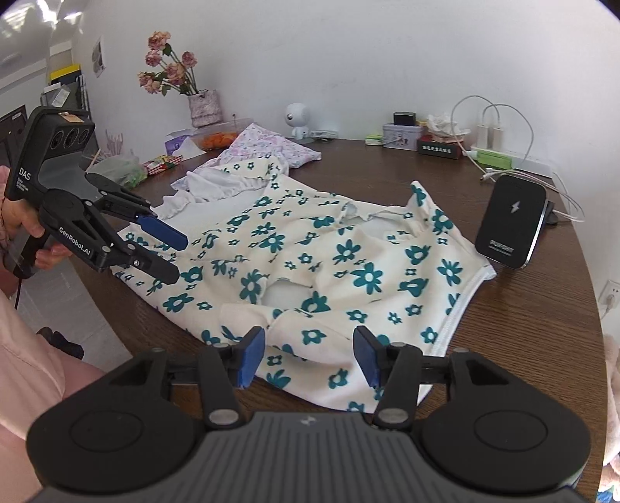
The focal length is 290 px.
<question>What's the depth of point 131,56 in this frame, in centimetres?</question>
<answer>130.6</answer>
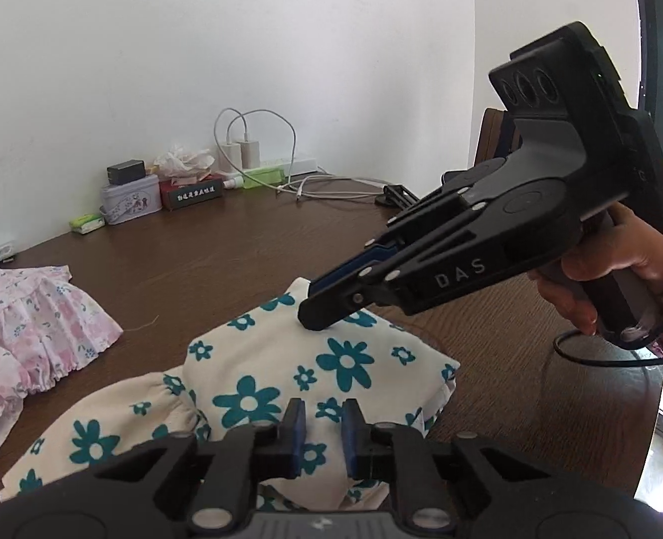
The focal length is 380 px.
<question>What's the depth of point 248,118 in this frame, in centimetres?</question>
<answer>73.7</answer>
